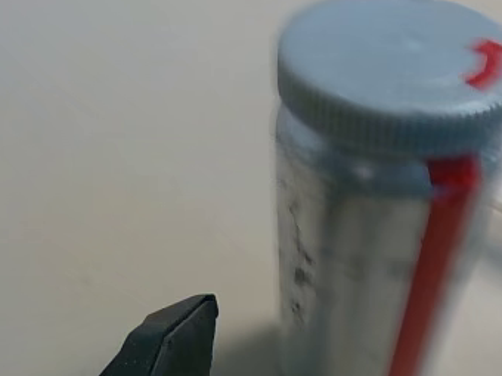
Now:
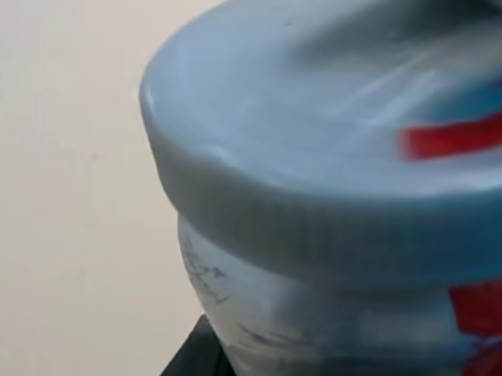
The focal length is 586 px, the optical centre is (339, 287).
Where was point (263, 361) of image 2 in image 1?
moved
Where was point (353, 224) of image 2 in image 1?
moved
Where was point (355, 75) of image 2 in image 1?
out of view
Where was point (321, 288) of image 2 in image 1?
moved
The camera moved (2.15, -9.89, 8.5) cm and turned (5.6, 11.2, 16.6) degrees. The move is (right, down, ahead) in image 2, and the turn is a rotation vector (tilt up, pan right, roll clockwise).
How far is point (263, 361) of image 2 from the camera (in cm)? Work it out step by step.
Same point in image 1: it moved, so can't triangulate
Depth by eye ~ 7.4 cm
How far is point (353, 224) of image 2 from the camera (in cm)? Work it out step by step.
Same point in image 1: it moved, so can't triangulate
Depth by eye ~ 5.4 cm
